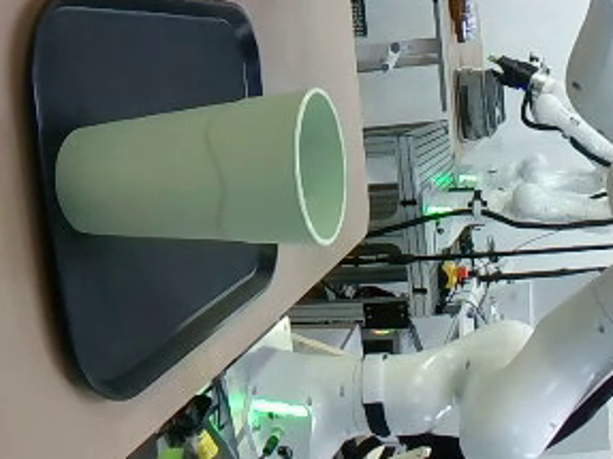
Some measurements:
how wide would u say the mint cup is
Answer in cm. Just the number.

7.3

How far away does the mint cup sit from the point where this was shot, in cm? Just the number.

39.5

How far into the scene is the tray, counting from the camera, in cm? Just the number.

54.3

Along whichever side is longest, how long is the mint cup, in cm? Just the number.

17.7

